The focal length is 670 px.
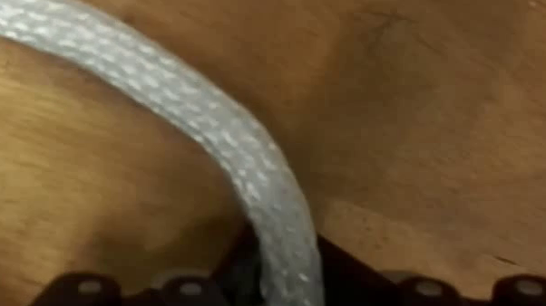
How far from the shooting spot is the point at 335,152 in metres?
0.172

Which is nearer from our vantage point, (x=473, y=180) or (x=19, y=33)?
(x=19, y=33)

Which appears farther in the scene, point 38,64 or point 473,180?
point 473,180

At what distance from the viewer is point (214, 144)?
0.511 ft

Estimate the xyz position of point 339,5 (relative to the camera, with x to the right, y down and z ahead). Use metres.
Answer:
(0.015, -0.035, 0.166)

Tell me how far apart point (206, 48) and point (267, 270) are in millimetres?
55

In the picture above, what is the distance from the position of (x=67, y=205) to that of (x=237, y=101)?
0.161ft

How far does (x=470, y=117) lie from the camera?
178mm

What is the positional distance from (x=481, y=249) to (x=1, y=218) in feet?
0.404

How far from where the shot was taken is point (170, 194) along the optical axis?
164 mm

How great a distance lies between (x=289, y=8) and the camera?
0.537 feet

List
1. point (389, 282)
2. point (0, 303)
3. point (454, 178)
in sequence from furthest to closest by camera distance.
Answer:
point (454, 178) → point (0, 303) → point (389, 282)

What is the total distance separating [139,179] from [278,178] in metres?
0.034

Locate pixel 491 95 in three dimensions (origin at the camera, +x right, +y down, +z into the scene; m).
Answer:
(0.053, -0.014, 0.178)

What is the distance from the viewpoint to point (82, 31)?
14.7 cm

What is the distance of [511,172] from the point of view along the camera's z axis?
0.599 feet

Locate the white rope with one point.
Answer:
[151, 76]

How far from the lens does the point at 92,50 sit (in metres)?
0.148
